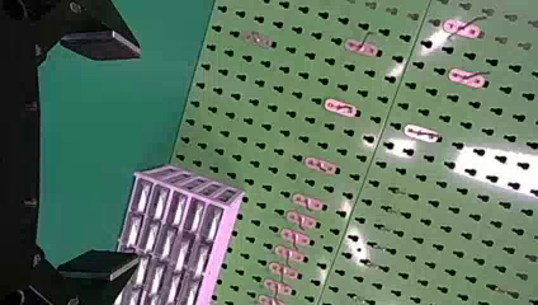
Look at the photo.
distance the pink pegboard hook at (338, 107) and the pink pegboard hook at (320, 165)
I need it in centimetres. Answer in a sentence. Measured in 3D, the distance from the pink pegboard hook at (338, 107) to the pink pegboard hook at (320, 165) is 15.1 centimetres.
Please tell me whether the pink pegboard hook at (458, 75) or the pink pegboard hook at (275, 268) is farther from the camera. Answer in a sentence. Given the pink pegboard hook at (458, 75) and the pink pegboard hook at (275, 268), the farther one from the lens is the pink pegboard hook at (275, 268).
